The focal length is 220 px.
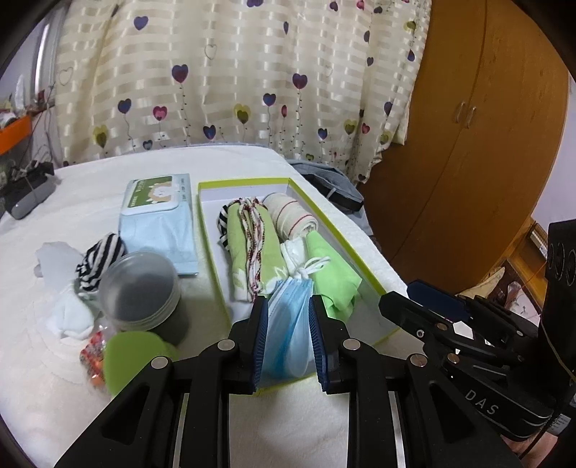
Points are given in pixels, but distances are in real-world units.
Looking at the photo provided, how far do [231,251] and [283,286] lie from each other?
65 millimetres

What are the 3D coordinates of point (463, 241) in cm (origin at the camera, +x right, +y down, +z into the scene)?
(69.0, -1.3, 67.0)

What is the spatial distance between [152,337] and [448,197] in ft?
3.158

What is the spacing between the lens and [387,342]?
0.658ft

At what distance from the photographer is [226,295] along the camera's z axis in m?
0.208

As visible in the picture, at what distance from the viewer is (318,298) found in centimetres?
11.5

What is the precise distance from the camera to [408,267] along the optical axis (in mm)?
953

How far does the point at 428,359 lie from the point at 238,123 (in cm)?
79.2

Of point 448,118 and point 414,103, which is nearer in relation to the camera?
point 448,118

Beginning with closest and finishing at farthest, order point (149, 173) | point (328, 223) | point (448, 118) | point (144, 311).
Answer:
point (144, 311) → point (328, 223) → point (149, 173) → point (448, 118)

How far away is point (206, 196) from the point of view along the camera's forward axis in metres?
0.310

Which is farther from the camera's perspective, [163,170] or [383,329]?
[163,170]

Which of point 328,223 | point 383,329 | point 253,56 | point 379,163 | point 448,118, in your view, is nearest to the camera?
point 383,329

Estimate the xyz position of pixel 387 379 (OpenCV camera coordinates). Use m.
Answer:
(0.036, 0.048, 0.063)

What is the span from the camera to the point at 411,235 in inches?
35.48

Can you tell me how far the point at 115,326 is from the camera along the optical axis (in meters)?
0.108

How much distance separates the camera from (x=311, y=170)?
28.94 inches

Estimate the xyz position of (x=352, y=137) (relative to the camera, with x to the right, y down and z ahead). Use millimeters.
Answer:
(293, -481, 887)

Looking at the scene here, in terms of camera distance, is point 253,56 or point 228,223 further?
point 253,56

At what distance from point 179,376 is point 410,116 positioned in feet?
3.581

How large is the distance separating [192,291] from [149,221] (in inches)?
3.14

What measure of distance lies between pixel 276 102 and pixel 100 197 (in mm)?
604

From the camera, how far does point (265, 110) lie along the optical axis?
648 mm
